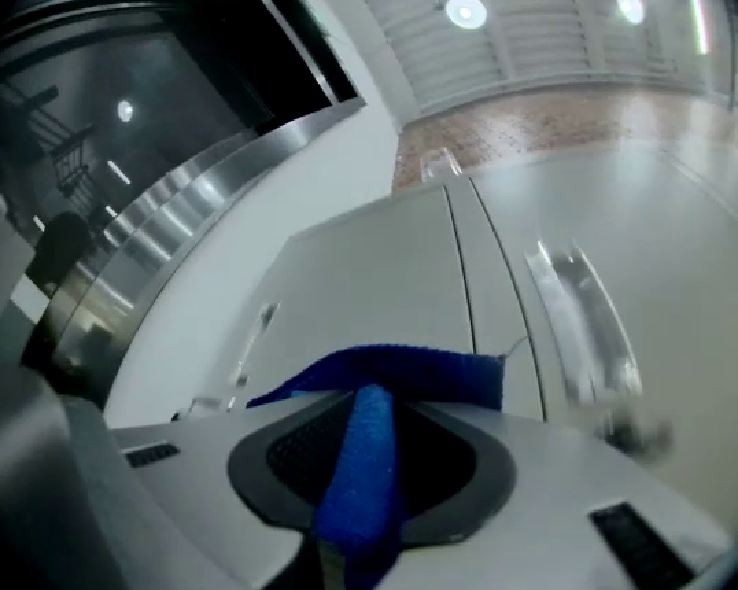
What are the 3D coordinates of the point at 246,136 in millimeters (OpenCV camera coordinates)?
(-436, -554, 559)

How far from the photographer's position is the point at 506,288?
11.7cm

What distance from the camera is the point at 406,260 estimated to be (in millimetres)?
180

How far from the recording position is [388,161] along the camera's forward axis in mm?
1420

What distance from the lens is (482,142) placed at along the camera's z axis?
44.95 inches

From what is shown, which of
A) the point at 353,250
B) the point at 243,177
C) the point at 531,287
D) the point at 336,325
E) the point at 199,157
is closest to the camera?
the point at 531,287

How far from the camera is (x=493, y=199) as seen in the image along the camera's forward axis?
17.0 centimetres

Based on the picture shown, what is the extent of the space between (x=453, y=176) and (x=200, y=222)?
358 mm

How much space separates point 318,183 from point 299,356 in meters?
0.56

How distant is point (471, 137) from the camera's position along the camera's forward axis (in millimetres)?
1260

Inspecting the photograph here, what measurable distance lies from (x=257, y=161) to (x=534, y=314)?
495 mm

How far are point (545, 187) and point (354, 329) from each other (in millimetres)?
219

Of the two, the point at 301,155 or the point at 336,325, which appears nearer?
the point at 336,325

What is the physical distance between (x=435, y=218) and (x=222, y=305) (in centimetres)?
32.5

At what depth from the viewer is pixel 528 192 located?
0.15 meters

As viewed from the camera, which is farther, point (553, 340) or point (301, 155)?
point (301, 155)

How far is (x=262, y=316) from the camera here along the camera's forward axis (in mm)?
253

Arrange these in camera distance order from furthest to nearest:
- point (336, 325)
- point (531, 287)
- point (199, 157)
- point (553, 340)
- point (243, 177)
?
1. point (199, 157)
2. point (243, 177)
3. point (336, 325)
4. point (531, 287)
5. point (553, 340)

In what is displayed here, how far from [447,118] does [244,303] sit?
2.85 meters

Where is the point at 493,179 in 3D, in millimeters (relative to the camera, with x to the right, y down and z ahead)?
(136, -127, 188)

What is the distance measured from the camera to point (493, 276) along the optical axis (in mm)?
127

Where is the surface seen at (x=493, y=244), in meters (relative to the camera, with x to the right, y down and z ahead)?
(0.095, -0.038, 0.142)

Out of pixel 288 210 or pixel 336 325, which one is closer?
pixel 336 325
